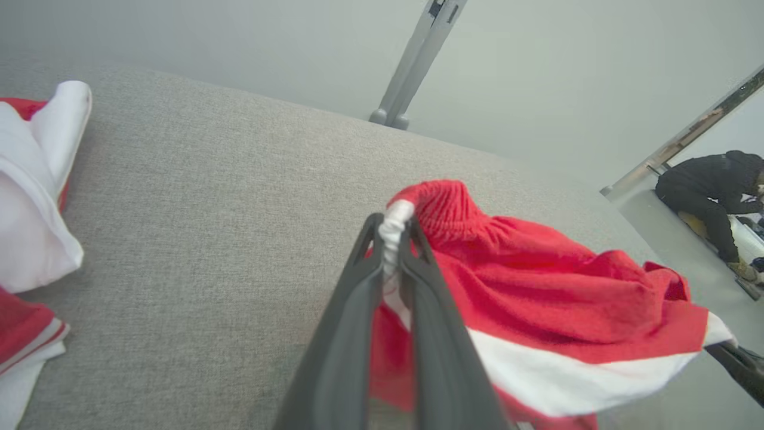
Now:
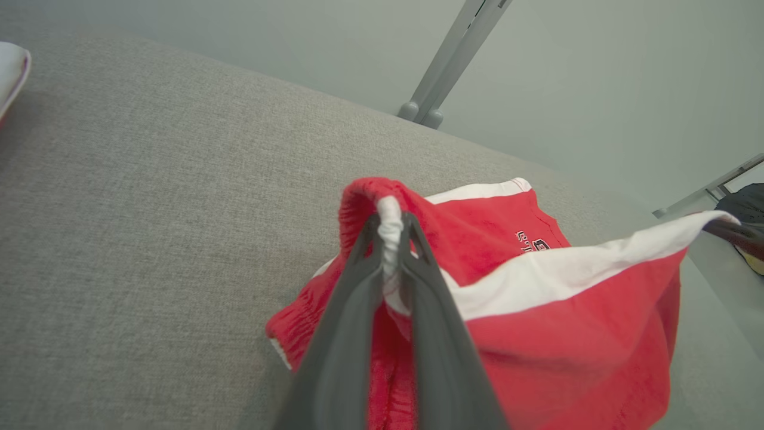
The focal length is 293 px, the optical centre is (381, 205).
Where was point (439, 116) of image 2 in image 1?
[405, 120]
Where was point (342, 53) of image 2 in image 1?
[314, 70]
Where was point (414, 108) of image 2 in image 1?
[383, 115]
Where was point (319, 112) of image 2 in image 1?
[310, 122]
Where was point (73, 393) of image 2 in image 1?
[176, 329]
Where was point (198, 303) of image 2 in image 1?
[252, 264]
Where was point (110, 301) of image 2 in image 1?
[189, 267]
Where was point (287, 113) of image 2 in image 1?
[285, 124]
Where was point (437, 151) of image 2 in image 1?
[409, 147]
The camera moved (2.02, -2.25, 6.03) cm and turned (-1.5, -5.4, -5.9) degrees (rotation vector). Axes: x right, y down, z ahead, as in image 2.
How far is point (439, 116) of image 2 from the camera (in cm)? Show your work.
Same point in image 1: (405, 120)
Lens distortion: small
Without the rotation = (405, 120) rotated by (1.5, 5.4, 5.9) degrees = (443, 115)
Disparity in x = 443 - 439 = 4 px, too small to triangulate
Estimated depth ~ 68.3 cm
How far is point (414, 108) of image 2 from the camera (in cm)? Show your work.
Same point in image 1: (383, 115)
Lens distortion: small
Without the rotation = (383, 115) rotated by (1.5, 5.4, 5.9) degrees = (421, 108)
Disparity in x = 421 - 414 = 7 px, too small to triangulate
Estimated depth ~ 65.6 cm
